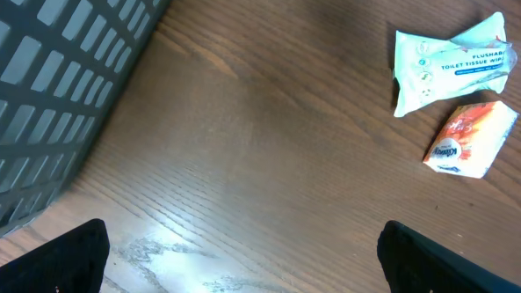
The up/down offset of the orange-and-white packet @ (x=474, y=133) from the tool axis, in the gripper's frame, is 0.04 meters down.
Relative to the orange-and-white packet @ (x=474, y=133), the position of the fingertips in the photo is lower.
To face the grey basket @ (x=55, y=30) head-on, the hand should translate 0.11 meters to the left and 0.05 meters up.
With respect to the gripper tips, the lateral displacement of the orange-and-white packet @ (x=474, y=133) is 0.22 meters to the right.
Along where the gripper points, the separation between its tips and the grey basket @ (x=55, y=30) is 0.10 meters.
